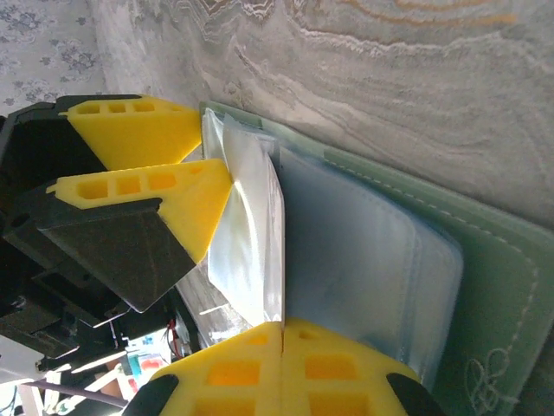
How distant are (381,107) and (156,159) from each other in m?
0.133

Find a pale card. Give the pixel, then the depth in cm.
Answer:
(251, 243), 14.5 cm

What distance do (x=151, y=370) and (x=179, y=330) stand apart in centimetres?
49.2

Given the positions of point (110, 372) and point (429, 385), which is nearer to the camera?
point (429, 385)

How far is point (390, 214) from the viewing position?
82 millimetres

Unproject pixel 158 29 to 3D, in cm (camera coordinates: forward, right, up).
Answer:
(22.1, -7.9, 11.8)

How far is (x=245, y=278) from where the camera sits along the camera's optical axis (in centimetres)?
15.7

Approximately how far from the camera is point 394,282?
85mm

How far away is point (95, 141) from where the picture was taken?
6.38 inches

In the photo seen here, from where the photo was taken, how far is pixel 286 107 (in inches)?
4.45

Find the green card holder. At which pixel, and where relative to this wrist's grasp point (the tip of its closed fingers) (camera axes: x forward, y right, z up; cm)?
(493,286), offset (-2.8, 4.1, 2.0)

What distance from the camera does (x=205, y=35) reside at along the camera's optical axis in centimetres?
15.6

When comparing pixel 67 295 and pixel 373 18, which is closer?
pixel 373 18

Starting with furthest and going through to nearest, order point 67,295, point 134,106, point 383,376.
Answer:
point 134,106, point 67,295, point 383,376

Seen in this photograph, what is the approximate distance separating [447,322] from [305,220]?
0.052 metres

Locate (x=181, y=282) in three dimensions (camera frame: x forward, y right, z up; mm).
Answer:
(379, -109, -84)

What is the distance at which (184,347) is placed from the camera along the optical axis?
1.351 ft

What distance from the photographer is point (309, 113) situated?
10.3 cm

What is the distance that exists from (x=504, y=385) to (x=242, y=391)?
53mm
